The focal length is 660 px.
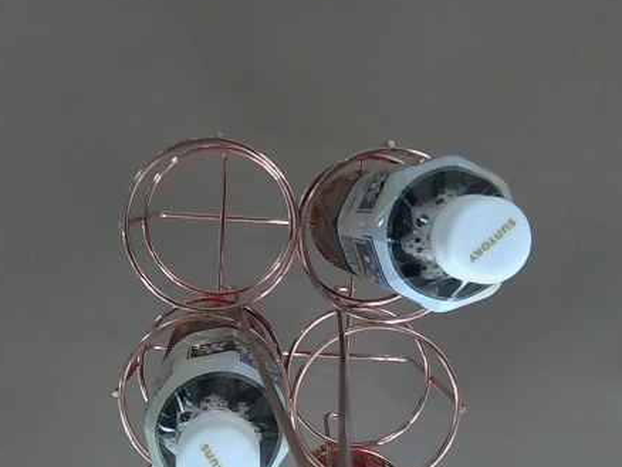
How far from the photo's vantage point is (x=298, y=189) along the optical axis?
1.806 ft

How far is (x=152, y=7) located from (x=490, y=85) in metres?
0.281

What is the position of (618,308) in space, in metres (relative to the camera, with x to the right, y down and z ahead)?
(0.254, 0.063, 0.563)

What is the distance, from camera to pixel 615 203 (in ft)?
1.841

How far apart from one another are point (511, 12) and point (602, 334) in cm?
27.4

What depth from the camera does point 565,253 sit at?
0.560m

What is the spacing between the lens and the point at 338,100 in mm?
551

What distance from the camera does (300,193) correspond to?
1.808 ft

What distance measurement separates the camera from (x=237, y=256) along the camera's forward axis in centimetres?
55.0

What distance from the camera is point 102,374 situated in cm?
54.5

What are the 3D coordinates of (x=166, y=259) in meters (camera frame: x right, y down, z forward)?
(-0.121, 0.021, 0.546)

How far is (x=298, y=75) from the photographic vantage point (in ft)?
1.803

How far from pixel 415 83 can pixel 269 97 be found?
0.392 ft

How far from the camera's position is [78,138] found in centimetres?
54.0

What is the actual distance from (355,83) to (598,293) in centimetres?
26.5

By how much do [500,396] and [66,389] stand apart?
0.368 meters

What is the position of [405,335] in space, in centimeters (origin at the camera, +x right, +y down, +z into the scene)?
(7.9, 8.6, 55.8)

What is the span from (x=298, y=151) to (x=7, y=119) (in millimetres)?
241
